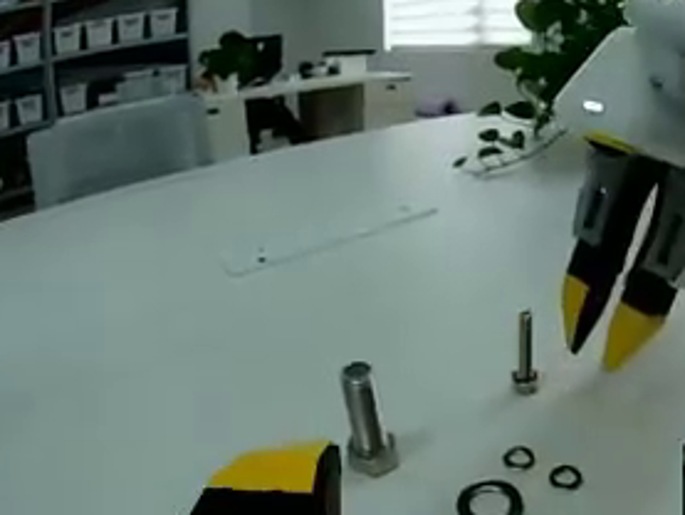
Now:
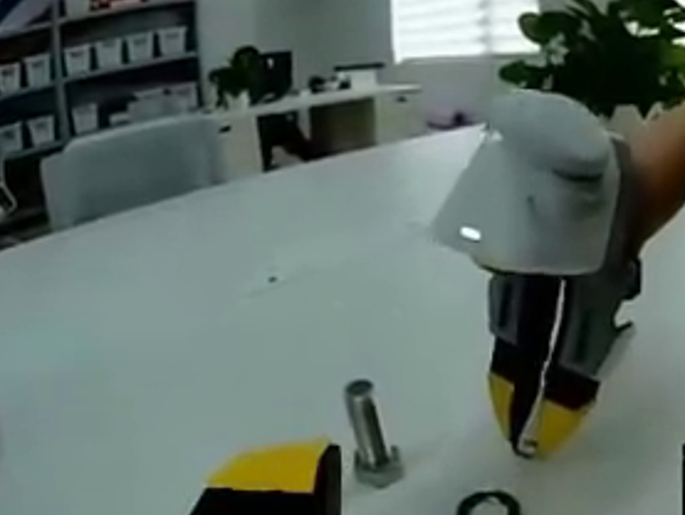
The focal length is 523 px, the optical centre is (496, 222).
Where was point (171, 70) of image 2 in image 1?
[161, 51]
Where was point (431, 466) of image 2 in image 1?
[429, 454]
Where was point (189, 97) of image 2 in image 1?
[178, 79]
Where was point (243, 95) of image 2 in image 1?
[232, 78]
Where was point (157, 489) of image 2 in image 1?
[140, 474]
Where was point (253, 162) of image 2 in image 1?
[240, 145]
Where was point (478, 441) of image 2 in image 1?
[478, 428]
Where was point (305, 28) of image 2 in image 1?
[296, 13]
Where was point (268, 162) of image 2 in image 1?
[255, 145]
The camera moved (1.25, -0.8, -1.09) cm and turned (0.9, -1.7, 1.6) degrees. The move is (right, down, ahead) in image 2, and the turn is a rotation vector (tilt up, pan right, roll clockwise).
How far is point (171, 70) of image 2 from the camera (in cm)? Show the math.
Match in image 1: (161, 51)
Lens distortion: too large to triangulate
Depth: about 407.9 cm
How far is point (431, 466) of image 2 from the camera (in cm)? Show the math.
Match in image 1: (429, 454)
Lens distortion: too large to triangulate
Depth: about 29.7 cm
